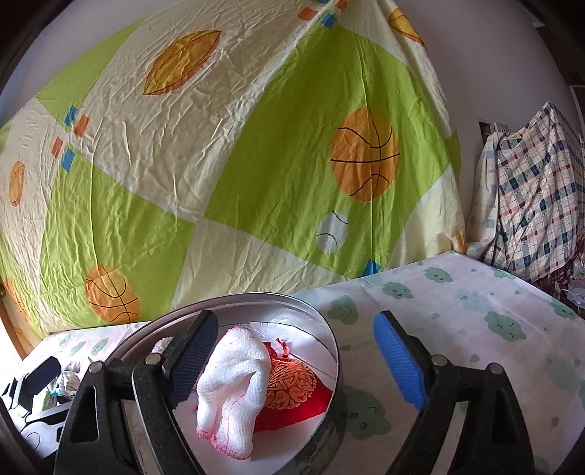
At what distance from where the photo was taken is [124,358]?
0.645 ft

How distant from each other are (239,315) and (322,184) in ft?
0.793

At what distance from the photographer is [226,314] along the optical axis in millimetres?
306

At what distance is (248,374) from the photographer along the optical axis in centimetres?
13.2

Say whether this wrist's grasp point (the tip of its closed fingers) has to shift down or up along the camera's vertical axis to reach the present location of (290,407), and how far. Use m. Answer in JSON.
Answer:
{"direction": "down", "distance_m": 0.083}

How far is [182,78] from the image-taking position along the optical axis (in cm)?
25.0

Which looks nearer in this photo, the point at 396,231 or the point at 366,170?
the point at 366,170

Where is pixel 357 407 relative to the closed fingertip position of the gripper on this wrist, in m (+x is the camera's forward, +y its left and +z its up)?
(0.032, -0.055, -0.105)

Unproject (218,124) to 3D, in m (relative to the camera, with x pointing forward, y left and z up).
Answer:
(0.289, 0.117, 0.194)

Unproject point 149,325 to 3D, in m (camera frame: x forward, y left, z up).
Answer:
(0.248, 0.198, -0.101)

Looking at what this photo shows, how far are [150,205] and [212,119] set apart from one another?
0.169 metres

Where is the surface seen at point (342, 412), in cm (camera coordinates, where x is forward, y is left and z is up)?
(15.8, -4.2, -14.2)

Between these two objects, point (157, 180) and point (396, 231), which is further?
point (396, 231)

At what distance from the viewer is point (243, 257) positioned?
1.245 feet

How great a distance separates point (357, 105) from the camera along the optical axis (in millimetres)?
314

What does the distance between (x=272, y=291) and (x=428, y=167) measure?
1.209 ft

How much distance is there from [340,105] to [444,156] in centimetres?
21.0

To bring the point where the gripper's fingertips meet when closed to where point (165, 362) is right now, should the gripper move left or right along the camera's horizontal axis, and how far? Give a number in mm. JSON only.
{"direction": "left", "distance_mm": 52}

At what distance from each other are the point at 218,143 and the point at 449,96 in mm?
476

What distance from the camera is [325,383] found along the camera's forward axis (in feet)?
0.586

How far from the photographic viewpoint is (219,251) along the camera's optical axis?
14.42 inches

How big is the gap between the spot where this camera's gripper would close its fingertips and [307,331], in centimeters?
14.6

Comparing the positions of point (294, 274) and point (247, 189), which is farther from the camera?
point (294, 274)

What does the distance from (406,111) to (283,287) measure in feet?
1.317

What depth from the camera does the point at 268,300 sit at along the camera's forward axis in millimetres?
288
